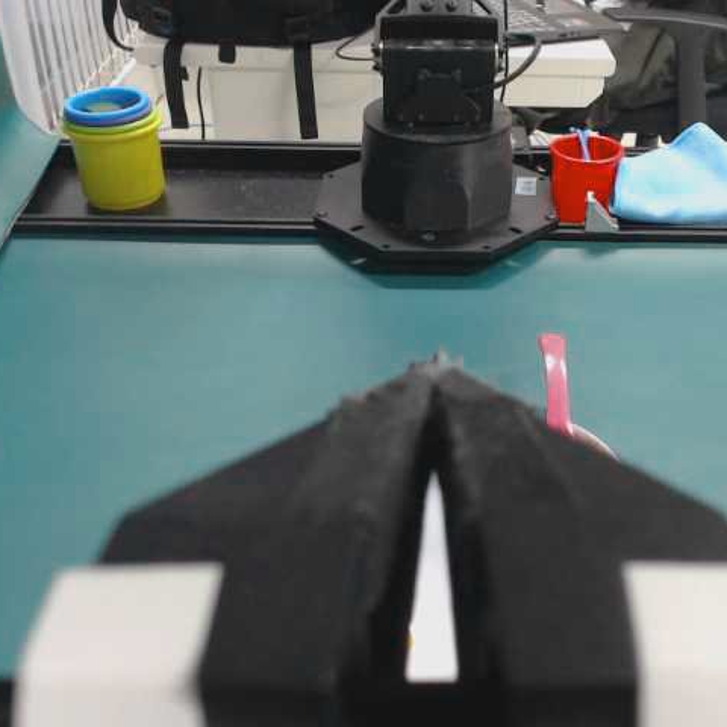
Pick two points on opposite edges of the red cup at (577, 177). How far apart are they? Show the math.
Real size ≈ 5.3 cm
Edges: (552, 177), (615, 177)
Apparent size = 615 − 552 = 63 px
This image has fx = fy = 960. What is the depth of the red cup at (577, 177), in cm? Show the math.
Depth = focal length × real size ÷ apparent size = 960 × 5.3 ÷ 63 = 80.8 cm
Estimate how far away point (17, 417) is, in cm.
55.4
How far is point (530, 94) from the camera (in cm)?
185.7
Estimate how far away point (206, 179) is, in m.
0.84
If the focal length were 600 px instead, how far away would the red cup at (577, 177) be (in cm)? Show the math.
Depth = focal length × real size ÷ apparent size = 600 × 5.3 ÷ 63 = 50.5 cm
